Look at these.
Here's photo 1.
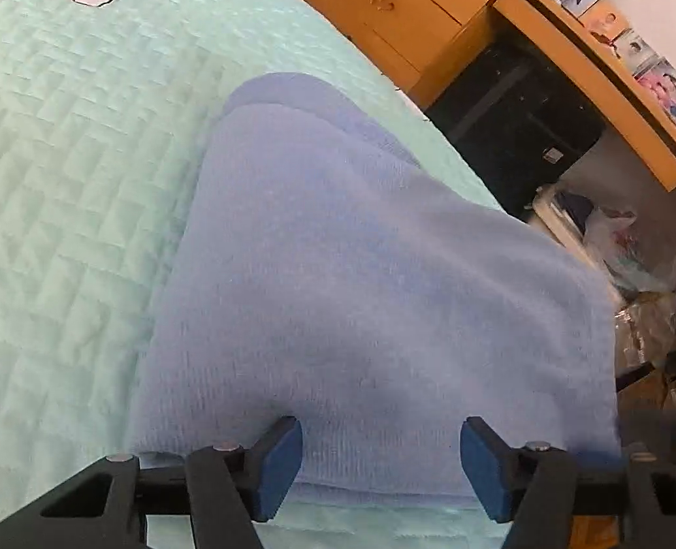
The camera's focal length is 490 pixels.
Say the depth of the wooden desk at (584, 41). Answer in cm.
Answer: 74.3
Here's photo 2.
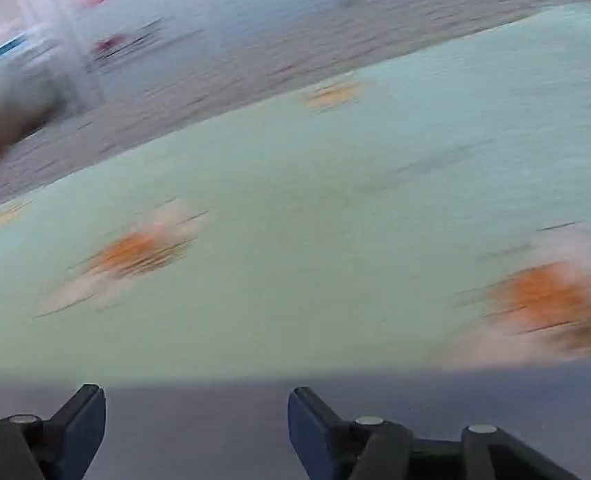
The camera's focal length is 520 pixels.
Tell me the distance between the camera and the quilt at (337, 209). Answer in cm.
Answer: 41.6
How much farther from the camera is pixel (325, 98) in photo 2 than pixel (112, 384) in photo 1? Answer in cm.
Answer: 53.6
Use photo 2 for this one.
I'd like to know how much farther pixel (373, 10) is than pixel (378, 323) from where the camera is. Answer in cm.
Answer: 92.3
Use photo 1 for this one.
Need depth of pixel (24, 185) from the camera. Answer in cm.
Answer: 16.7
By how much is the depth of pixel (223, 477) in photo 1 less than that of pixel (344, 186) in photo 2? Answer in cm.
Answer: 36.0
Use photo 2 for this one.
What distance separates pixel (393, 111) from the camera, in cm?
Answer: 56.2
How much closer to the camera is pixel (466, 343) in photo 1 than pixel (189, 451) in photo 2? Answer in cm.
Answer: 5.3
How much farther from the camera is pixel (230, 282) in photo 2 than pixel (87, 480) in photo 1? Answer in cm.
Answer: 29.0
